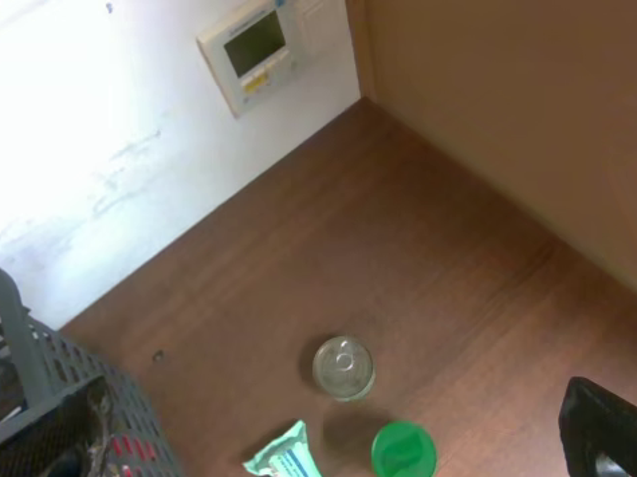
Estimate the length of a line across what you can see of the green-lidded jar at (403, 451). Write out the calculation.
Physical span ~ 6.4 cm
Endpoints: (372, 451), (436, 451)
Span in the image = 436 - 372 = 64 px
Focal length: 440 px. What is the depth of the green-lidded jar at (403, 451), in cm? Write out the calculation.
Depth = focal length * physical span / span in the image = 440 * 6.4 / 64 = 44.0 cm
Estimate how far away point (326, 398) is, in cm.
54.8
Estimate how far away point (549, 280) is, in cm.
57.8
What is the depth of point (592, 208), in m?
0.525
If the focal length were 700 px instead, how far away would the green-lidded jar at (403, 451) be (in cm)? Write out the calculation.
Depth = focal length * physical span / span in the image = 700 * 6.4 / 64 = 70.0 cm
